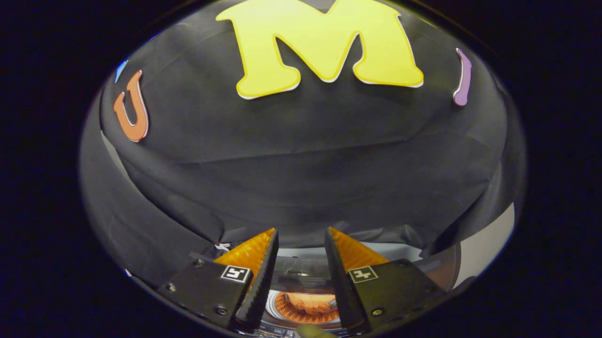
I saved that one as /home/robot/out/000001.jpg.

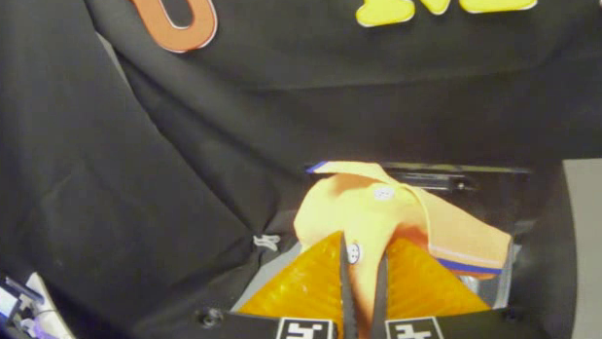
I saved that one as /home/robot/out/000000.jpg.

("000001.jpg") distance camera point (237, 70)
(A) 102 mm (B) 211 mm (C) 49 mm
(B) 211 mm
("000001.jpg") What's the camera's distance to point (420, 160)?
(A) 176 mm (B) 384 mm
(B) 384 mm
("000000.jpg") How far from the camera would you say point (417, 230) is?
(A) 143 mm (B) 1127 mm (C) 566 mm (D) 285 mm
(A) 143 mm
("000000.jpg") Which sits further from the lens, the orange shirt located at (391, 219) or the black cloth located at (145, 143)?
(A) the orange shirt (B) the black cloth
(B) the black cloth
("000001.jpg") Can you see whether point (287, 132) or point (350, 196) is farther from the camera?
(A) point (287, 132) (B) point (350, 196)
(B) point (350, 196)
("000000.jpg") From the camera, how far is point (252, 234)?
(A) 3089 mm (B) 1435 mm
(B) 1435 mm
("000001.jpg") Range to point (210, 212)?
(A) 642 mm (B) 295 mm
(A) 642 mm
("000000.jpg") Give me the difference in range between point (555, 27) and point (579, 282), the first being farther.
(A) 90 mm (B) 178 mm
(B) 178 mm
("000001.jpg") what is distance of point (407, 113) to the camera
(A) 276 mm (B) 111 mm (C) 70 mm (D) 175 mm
(A) 276 mm
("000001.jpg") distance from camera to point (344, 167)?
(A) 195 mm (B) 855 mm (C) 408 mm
(C) 408 mm
